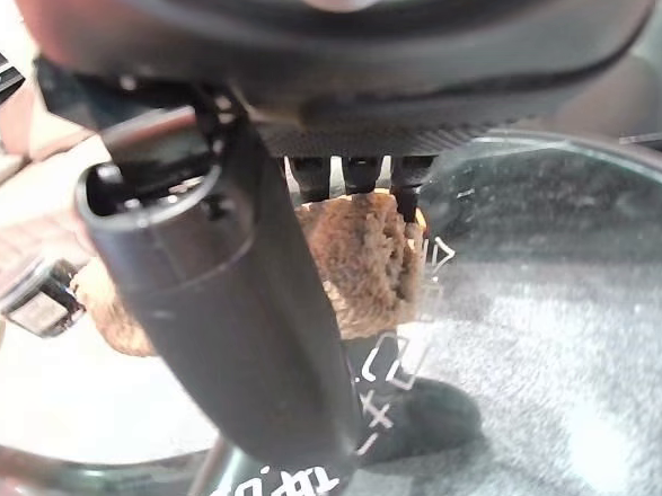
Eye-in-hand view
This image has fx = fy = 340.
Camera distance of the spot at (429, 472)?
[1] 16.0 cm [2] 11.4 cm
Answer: [2]
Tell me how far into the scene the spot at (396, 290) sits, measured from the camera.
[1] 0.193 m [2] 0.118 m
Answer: [2]
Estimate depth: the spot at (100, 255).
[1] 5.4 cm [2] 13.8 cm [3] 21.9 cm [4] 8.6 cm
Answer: [1]
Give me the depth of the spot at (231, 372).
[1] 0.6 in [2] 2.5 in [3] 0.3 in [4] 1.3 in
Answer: [2]
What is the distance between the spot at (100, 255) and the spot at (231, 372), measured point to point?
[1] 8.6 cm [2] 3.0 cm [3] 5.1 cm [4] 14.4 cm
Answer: [2]
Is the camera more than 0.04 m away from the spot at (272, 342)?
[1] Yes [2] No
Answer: [1]
